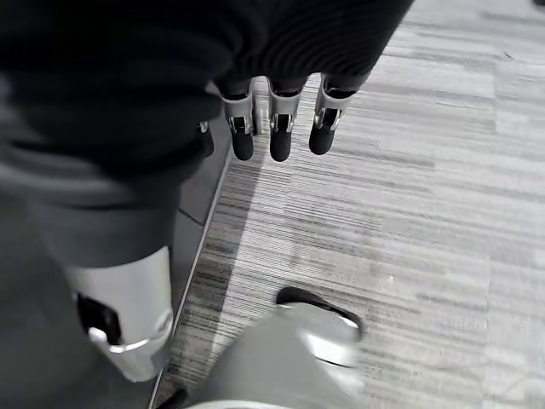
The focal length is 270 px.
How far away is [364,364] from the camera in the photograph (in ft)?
1.743

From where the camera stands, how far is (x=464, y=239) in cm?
57.6

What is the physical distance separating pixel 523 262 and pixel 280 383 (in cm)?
64.8

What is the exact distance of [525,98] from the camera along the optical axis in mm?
654

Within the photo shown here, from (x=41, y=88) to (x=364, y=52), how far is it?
0.286ft

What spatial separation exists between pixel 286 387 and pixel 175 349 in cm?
47.8

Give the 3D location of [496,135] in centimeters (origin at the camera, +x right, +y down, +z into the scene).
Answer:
(56.6, -19.3, 63.5)

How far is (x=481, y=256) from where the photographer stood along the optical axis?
56.2 cm

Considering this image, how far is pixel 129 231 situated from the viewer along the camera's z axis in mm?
60

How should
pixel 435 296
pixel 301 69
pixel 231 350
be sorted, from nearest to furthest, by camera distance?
pixel 301 69
pixel 231 350
pixel 435 296

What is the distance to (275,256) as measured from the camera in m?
0.612

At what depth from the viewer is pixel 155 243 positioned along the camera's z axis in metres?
0.067

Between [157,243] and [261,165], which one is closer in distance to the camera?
[157,243]

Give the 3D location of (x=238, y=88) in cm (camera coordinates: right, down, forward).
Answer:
(-1.0, -6.4, 13.4)

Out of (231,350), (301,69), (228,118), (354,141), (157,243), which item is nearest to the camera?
(157,243)

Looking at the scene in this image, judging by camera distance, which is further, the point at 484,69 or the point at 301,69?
the point at 484,69

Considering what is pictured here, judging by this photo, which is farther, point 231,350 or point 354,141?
point 354,141

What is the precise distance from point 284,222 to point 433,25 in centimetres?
70.9

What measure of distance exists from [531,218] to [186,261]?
2.398 feet

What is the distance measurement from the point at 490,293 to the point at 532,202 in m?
0.233

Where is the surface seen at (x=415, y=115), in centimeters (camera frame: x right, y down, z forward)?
(39.4, -25.5, 67.4)

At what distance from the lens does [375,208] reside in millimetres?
617

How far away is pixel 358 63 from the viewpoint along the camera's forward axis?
0.303 ft
